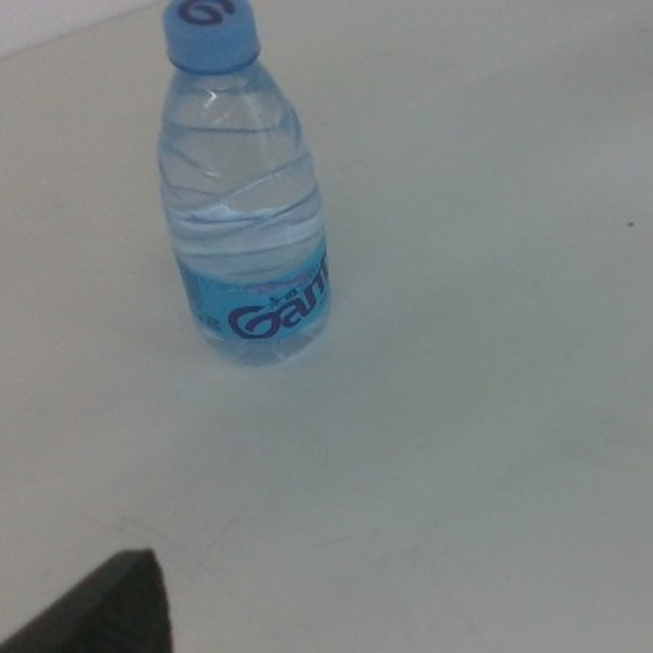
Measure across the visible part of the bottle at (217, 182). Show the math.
Physical size: about 5.9 cm
Opposite edges: (161, 195), (310, 162)
Size in pixels = sqrt((310 - 161)^2 + (195 - 162)^2) = 153 px
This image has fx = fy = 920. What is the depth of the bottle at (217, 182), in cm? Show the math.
Depth = focal length * physical size / size in pixels = 920 * 5.9 / 153 = 35.5 cm
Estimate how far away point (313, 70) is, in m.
0.581
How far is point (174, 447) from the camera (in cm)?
40.4
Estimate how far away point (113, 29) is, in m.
0.607
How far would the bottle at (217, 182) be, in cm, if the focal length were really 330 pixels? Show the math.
Depth = focal length * physical size / size in pixels = 330 * 5.9 / 153 = 12.7 cm
